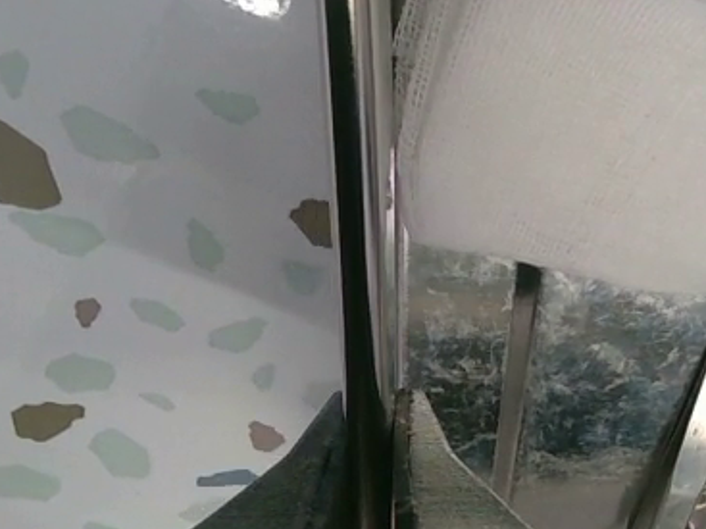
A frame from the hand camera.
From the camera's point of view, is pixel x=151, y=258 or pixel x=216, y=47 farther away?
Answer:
pixel x=151, y=258
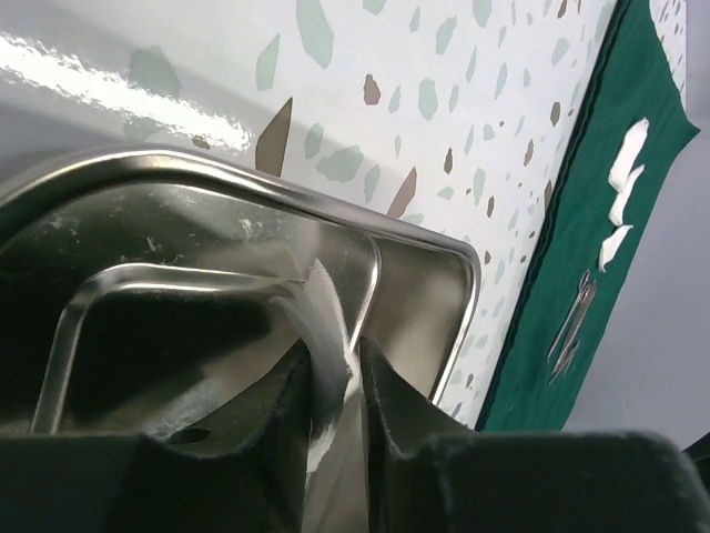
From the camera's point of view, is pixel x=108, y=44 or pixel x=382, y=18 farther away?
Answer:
pixel x=382, y=18
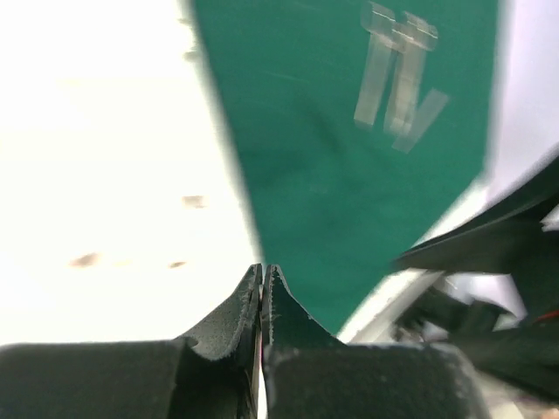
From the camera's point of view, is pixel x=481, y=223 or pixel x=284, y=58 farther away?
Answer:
pixel x=284, y=58
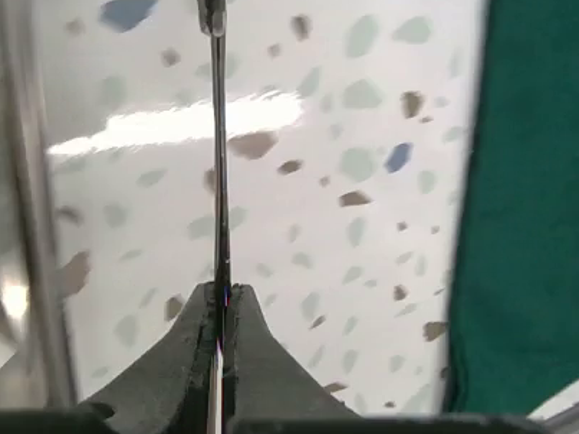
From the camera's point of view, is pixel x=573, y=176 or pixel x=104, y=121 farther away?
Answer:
pixel x=573, y=176
